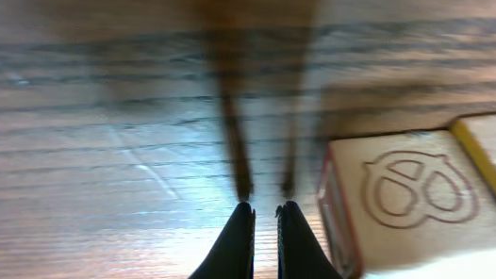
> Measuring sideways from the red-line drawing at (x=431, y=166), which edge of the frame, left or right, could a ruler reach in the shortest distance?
right
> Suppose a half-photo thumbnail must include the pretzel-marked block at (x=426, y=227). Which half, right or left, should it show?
right
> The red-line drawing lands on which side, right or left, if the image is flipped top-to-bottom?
right
